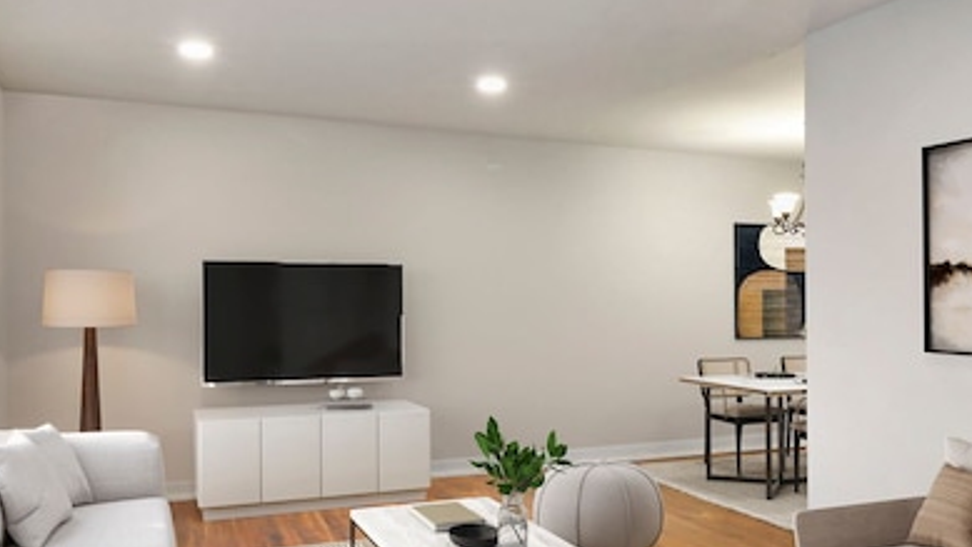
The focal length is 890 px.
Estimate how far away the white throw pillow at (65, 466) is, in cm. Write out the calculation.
Opposite edges: (39, 425), (90, 502)
True size ≈ 38.7 cm
Apparent size = √((90 − 39)² + (502 − 425)²) = 92 px
Distance = focal length × true size / apparent size = 890 × 38.7 / 92 = 374.4 cm
